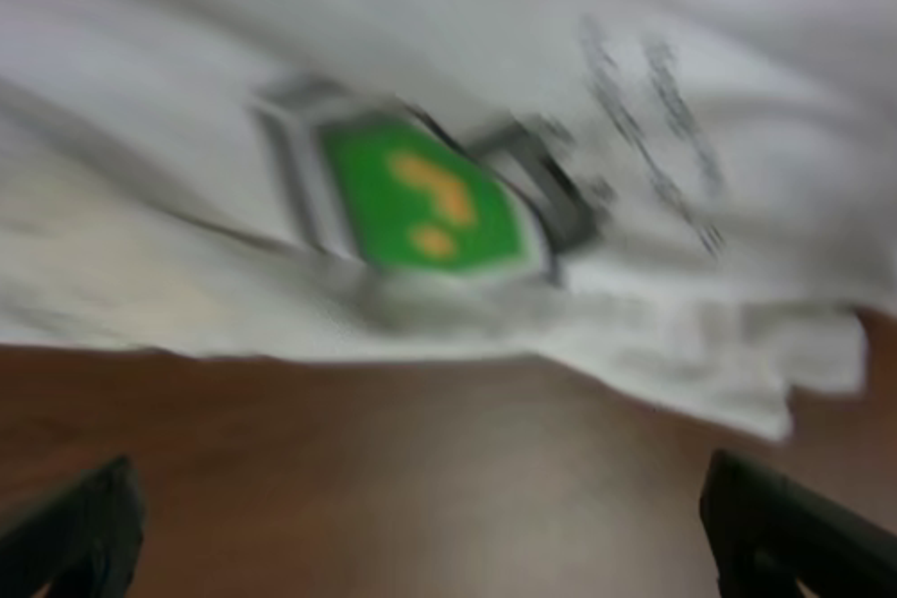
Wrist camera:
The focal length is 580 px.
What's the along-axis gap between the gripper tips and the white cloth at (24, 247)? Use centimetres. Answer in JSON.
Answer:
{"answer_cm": 9.3}
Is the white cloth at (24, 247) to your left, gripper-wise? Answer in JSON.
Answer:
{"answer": true}
